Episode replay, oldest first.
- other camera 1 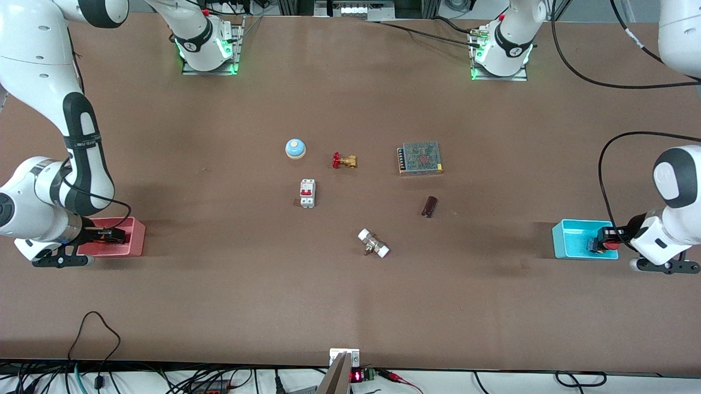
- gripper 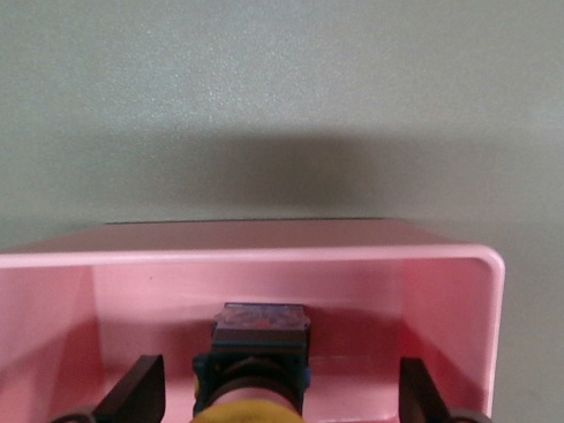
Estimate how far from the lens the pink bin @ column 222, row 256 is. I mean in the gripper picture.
11.7 cm
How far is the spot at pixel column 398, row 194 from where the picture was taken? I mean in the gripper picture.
18.2 cm
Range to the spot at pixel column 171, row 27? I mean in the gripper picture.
17.1 cm
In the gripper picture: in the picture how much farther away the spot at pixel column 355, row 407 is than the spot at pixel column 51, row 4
2.9 cm
